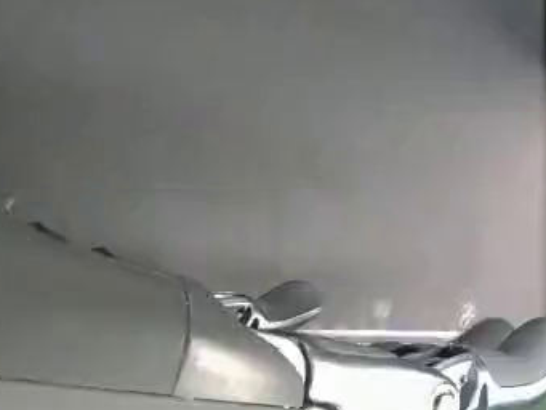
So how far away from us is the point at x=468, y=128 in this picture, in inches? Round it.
11 in
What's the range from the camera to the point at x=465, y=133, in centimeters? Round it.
29 cm
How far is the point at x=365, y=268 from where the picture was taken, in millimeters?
251 mm
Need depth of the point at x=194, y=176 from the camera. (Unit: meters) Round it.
0.21 m
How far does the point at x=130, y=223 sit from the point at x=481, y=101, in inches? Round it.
7 in
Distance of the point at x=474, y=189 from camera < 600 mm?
yes
